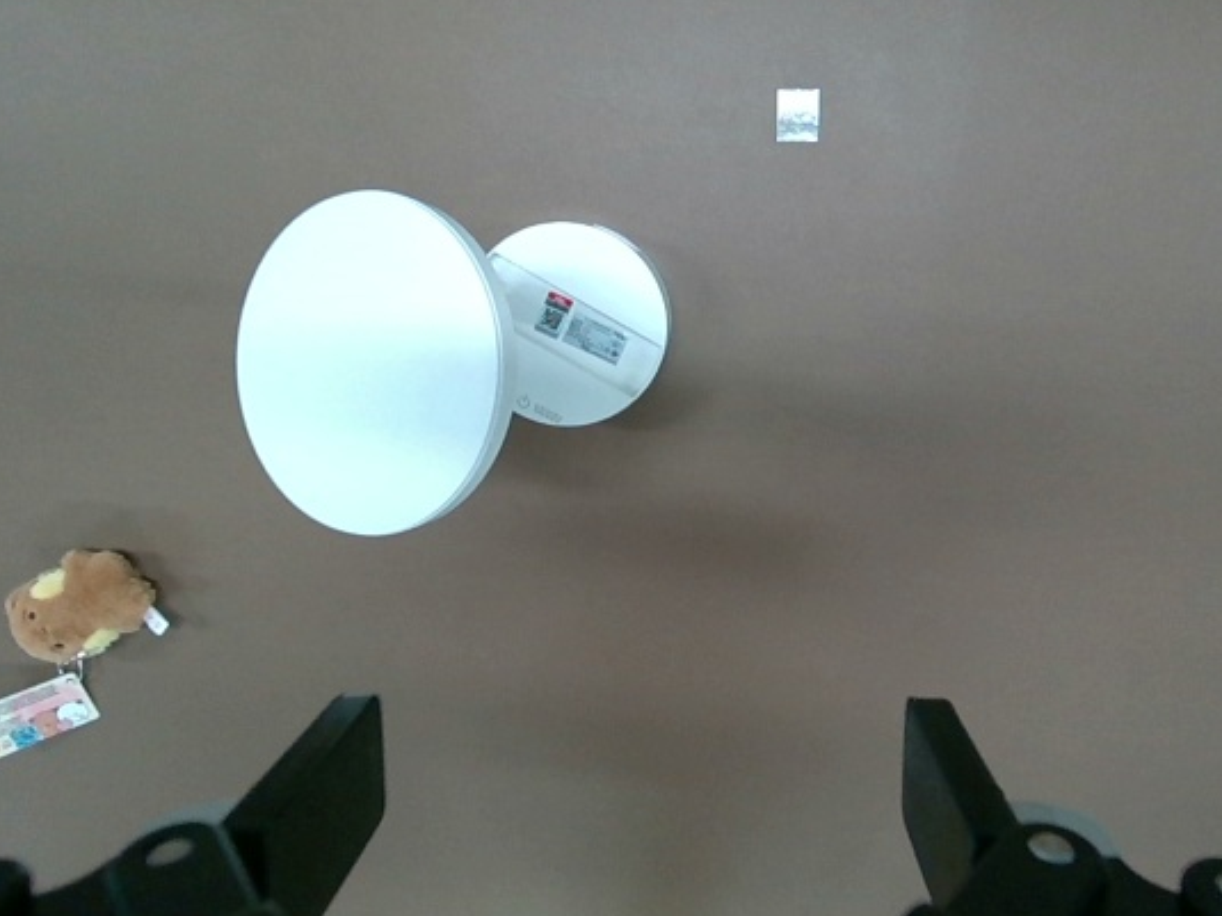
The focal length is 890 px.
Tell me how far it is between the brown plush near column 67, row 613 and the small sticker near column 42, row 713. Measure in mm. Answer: About 102 mm apart.
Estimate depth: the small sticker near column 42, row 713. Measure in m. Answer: It's roughly 0.591 m from the lens.
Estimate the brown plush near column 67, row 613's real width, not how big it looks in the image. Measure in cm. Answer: It's about 5.7 cm across.
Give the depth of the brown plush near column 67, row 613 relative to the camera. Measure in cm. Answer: Looks like 54.8 cm.
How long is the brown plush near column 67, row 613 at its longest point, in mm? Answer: Approximately 81 mm.
